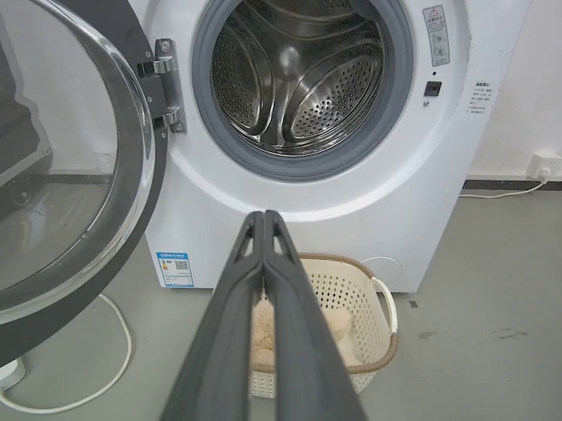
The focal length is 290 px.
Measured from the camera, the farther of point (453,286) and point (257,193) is point (453,286).
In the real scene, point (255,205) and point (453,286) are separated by 564mm, point to point.
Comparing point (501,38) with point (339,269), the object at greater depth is point (339,269).
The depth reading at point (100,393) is 502mm.
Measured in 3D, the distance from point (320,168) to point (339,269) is 222mm.
